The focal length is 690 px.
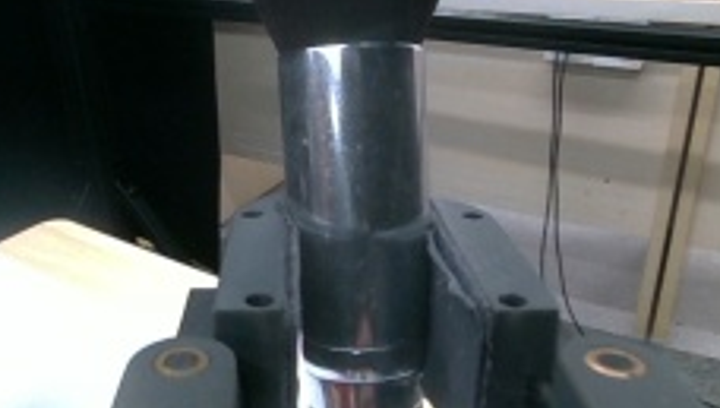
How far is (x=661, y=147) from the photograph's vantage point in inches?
52.14

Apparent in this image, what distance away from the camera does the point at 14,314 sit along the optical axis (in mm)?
489

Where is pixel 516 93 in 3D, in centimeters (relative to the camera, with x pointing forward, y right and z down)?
(140.2, 30.6, -22.0)

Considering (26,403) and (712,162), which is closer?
(26,403)

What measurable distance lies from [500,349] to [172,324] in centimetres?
47.0

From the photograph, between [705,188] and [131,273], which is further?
[705,188]

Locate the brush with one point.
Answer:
(345,71)

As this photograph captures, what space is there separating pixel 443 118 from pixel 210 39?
52.6 centimetres

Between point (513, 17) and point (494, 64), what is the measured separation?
1.317ft

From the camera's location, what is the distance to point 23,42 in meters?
1.360

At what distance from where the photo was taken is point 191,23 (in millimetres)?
1273

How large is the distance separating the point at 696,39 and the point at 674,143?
47.3 centimetres

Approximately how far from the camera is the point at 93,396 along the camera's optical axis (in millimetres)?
411

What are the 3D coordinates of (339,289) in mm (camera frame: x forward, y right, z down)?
(88, -3, 11)

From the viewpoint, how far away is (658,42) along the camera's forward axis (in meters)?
0.901

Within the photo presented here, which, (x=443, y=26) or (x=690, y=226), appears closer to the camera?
(x=443, y=26)

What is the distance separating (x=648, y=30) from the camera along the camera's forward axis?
0.910m

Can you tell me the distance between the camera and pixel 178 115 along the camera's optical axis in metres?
1.369
